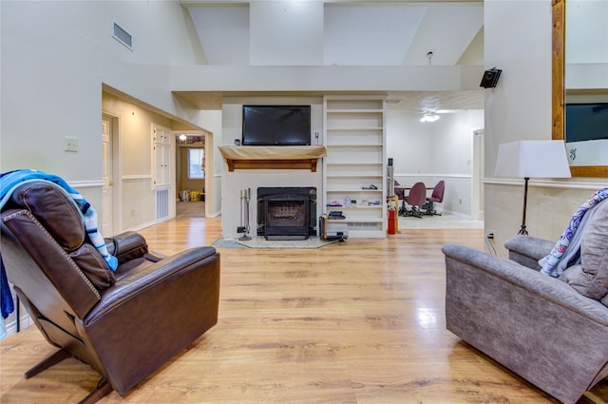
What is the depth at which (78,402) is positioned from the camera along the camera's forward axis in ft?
4.21

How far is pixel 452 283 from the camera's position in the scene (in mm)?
1655

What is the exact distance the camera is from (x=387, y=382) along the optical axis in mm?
1429

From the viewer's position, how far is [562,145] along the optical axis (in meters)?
2.04

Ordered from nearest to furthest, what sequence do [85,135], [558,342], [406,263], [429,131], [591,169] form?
[558,342]
[591,169]
[85,135]
[406,263]
[429,131]

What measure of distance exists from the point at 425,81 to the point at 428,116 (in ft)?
8.11

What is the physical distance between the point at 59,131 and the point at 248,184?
2679 mm

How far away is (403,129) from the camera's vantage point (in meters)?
8.47

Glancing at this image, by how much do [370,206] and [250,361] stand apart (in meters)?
3.64

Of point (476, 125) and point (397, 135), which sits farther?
point (397, 135)

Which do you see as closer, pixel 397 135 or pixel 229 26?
pixel 229 26

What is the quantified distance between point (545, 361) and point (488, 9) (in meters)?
3.45

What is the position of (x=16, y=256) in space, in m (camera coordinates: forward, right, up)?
(1.05, -1.09, -0.20)

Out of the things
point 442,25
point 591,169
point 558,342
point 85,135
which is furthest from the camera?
point 442,25

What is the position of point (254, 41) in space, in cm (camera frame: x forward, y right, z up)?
(488, -88, 283)

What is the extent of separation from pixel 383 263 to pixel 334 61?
5.61 metres

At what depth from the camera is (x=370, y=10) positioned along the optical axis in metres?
5.60

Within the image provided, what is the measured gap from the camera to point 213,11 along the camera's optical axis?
5.45 meters

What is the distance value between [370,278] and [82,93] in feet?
10.8

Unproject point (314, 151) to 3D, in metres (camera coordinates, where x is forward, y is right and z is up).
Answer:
(4.41, 0.17, 0.80)

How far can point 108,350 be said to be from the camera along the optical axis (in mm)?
1185

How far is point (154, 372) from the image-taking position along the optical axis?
1.50m

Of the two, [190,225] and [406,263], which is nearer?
[406,263]
